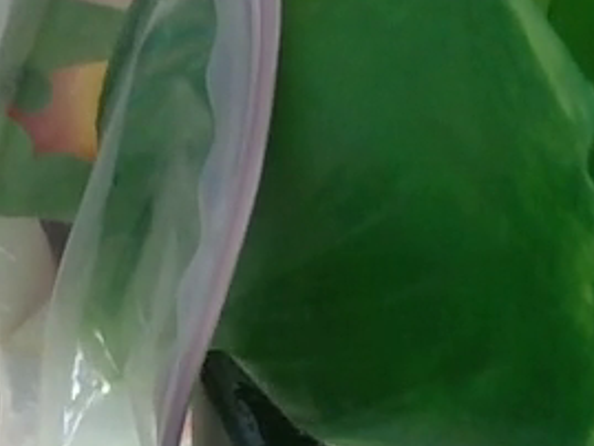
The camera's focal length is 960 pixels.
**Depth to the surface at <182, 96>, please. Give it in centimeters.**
14

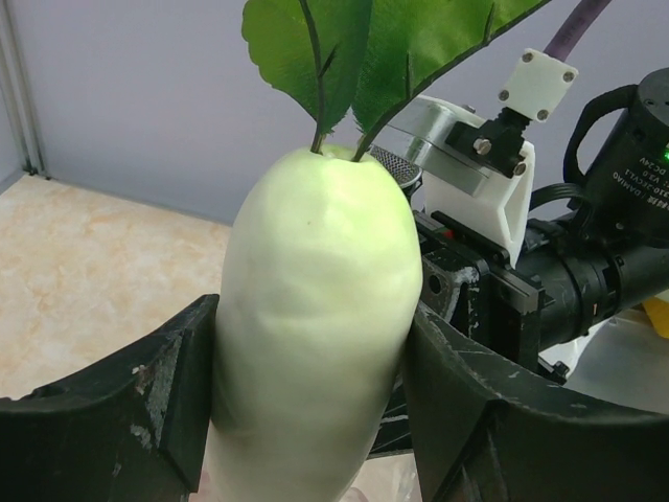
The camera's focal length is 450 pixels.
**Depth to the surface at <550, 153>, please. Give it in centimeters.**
68

